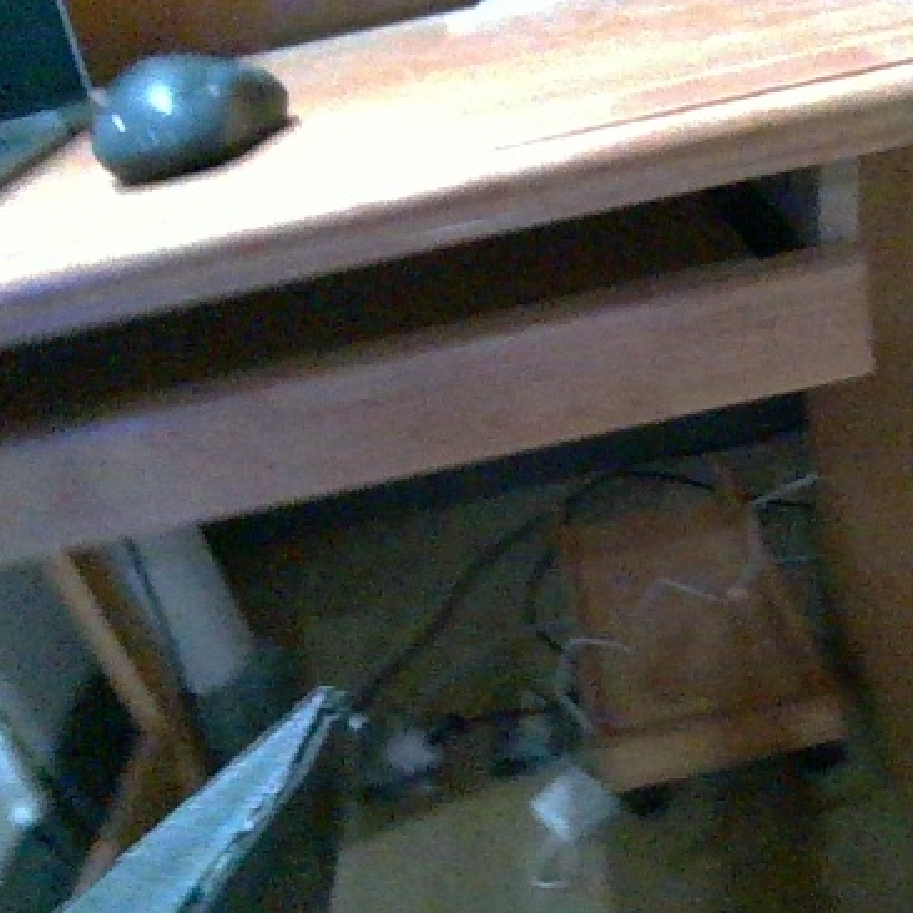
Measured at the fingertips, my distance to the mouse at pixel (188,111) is 35.8 centimetres.
